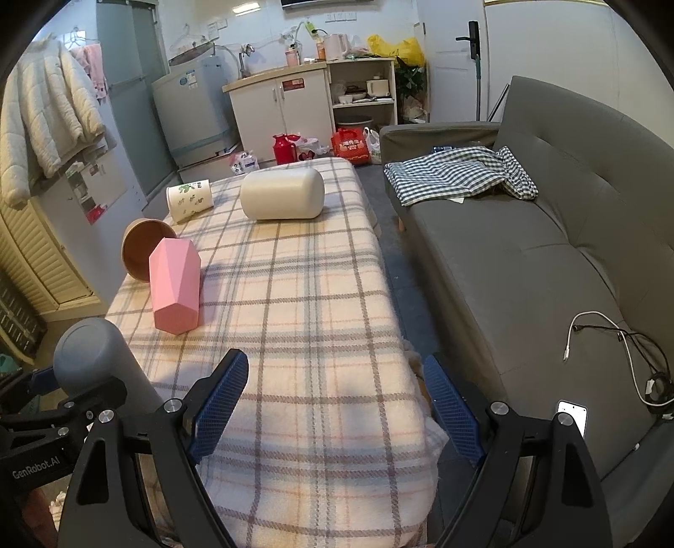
Prompt: Measure the sofa located at [527, 261] to the spot at pixel [490, 92], straight line. Reply in plain English.
Response: They're about 103.1cm apart.

Prompt: Is the sofa located at [527, 261] out past 100cm from the camera? Yes or no?
Response: No

Prompt: Straight-line distance, the spot at pixel [263, 366] to the spot at pixel [228, 112]? Reply in plain English.
Response: Close to 210.8cm.

Prompt: Find the depth of the spot at pixel [263, 366]. Reply in plain English.
Response: Roughly 20.6cm.

Prompt: Work out how far the spot at pixel [272, 100] is from the camera's viewpoint. Reply in plain English.
Response: About 146.2cm.

Prompt: Depth to the spot at pixel [490, 92], please. Reply in plain English.
Response: 87.3cm from the camera.

Prompt: how much further back is the spot at pixel [233, 266] compared to the spot at pixel [352, 285]
Reply in plain English.
Response: Estimated 4.7cm.

Prompt: Checking: how far is the spot at pixel [228, 112] from my camera right now? Reply in plain English.
Response: Around 157.5cm.

